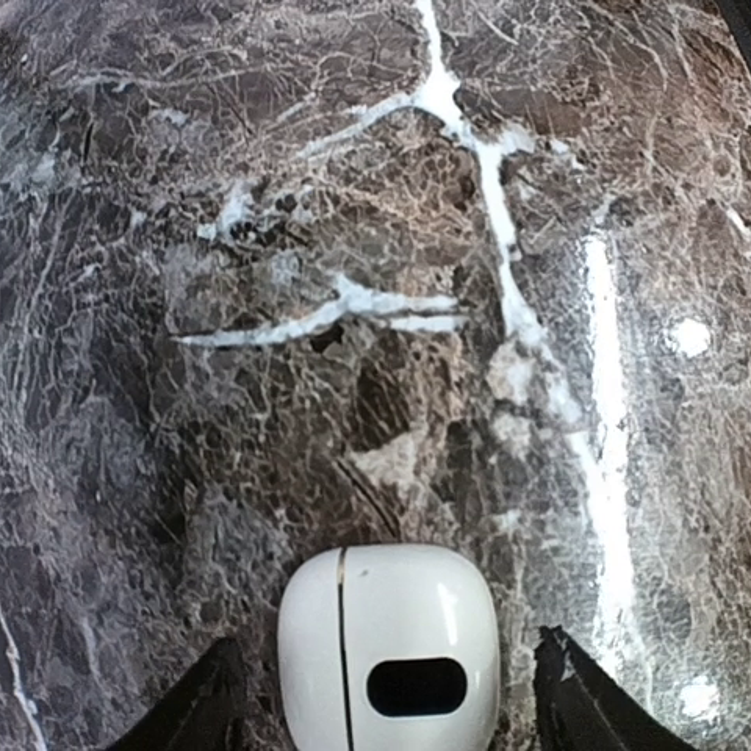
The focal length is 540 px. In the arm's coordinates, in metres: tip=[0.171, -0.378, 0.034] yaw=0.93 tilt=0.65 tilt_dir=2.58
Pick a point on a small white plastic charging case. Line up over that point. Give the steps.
Small white plastic charging case: pixel (398, 617)
Where the gripper would land: (392, 661)
Offset right in the image ≈ 0.001 m
Offset up in the image ≈ 0.010 m
Image right, in the arm's axes = (cos(yaw), sin(yaw)) = (cos(0.93), sin(0.93)) = (0.598, 0.802)
Image up, in the arm's axes = (-sin(yaw), cos(yaw)) = (-0.802, 0.598)
Move = offset right × image right + offset up × image up = 0.001 × (0.598, 0.802) + 0.010 × (-0.802, 0.598) = (-0.007, 0.007) m
Target = tip + move = (0.171, -0.378) + (-0.007, 0.007) = (0.164, -0.371) m
Length of the move = √((-0.007)² + 0.007²) = 0.010 m
Lined up already (within 0.02 m)? 0.010 < 0.02, so yes
